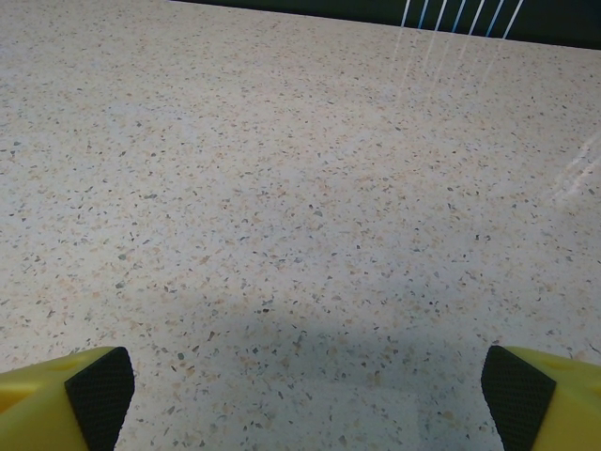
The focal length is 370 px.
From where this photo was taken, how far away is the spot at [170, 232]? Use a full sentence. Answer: The spot at [170, 232] has a depth from the camera of 20.6 cm.
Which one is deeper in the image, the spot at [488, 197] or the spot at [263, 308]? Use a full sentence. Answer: Comparing how far the spot at [263, 308] and the spot at [488, 197] are from the camera, the farther is the spot at [488, 197].
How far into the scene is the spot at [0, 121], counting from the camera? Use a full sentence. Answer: In this image, the depth of the spot at [0, 121] is roughly 25.6 cm.
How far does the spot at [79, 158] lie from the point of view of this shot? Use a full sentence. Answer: The estimated depth of the spot at [79, 158] from the camera is 23.8 cm.
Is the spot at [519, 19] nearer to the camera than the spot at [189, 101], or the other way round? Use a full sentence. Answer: In the depth comparison of the spot at [189, 101] and the spot at [519, 19], the closer one is the spot at [189, 101].
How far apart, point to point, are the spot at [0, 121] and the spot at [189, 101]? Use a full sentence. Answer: A straight line from the spot at [0, 121] to the spot at [189, 101] would be 13.0 cm long.
